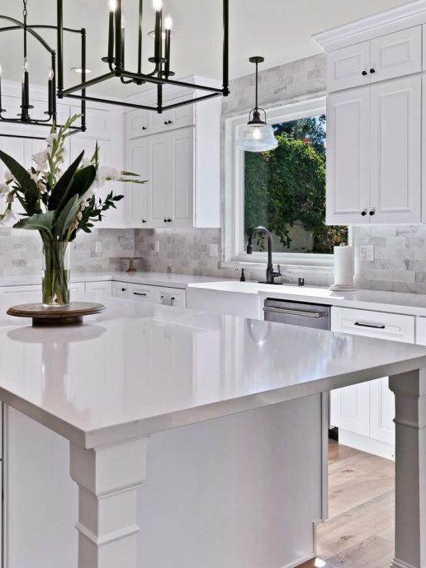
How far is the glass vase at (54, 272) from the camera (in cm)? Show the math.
Opposite edges: (56, 241), (55, 304)
Physical size ≈ 24.4 cm
Size in the image = √((56 - 55)² + (304 - 241)²) = 63 px
Focal length ≈ 590 px
Distance from the camera = focal length · physical size / size in the image = 590 · 24.4 / 63 = 228.5 cm
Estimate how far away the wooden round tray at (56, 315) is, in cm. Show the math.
Opposite edges: (7, 313), (103, 310)
Physical size ≈ 36.2 cm
Size in the image = √((103 - 7)² + (313 - 310)²) = 96 px
Distance from the camera = focal length · physical size / size in the image = 590 · 36.2 / 96 = 222.5 cm
